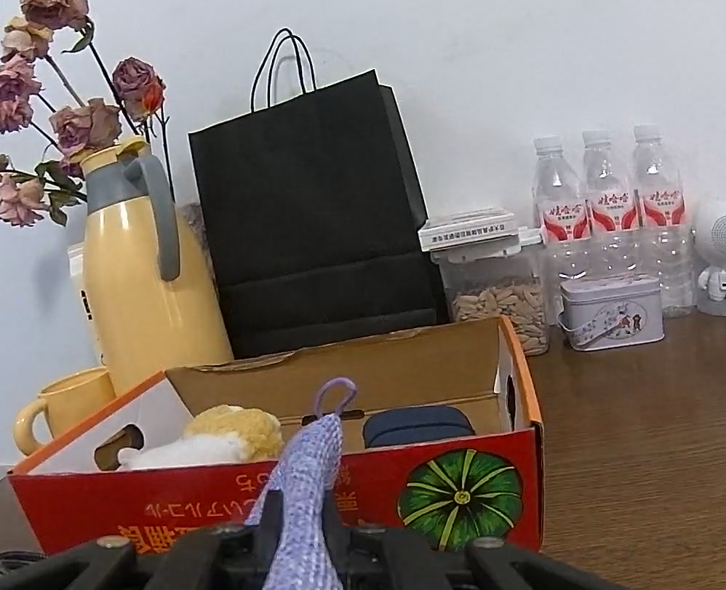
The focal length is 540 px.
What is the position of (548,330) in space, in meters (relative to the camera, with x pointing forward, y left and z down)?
(0.557, -0.200, 0.033)

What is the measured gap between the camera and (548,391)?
1.457ft

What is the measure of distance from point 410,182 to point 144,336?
0.325 m

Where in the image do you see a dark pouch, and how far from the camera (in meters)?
[415,423], 0.343 meters

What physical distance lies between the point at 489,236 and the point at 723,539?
0.356 metres

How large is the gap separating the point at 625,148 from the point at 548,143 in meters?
0.107

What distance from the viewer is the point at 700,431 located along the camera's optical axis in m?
0.309

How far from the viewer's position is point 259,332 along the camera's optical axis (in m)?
0.637

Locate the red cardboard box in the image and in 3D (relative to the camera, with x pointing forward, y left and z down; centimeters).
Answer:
(222, 505), at (25.4, 7.0, 10.6)

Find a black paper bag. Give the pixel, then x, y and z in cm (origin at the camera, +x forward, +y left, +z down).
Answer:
[311, 220], at (60.2, 5.6, -8.3)

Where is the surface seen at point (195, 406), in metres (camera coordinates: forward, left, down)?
(0.503, 0.163, 0.107)

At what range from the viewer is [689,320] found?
547 mm

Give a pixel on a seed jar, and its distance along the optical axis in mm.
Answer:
(497,279), 547 mm

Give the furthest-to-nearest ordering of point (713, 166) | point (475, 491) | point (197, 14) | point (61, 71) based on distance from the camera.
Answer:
point (61, 71) > point (197, 14) > point (713, 166) > point (475, 491)

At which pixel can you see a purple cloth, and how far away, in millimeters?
(306, 505), 108 millimeters

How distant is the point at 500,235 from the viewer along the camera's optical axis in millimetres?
508

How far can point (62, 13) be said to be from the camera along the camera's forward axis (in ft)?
1.417

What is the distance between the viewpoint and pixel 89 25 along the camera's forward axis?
470 millimetres

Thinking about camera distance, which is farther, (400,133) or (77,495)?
(400,133)

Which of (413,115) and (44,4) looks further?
(413,115)

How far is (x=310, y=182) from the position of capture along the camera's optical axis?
0.595 metres

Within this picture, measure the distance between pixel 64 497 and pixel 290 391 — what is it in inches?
9.39

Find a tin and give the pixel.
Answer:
(613, 312)
